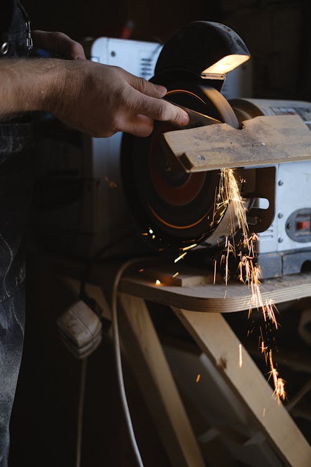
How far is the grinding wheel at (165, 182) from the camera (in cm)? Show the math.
Opposite edges: (179, 83), (179, 246)
Real span ≈ 32.3 cm
Span in the image = 246 - 83 = 163 px
Focal length ≈ 550 px
Distance = focal length × real span / span in the image = 550 × 32.3 / 163 = 109.0 cm
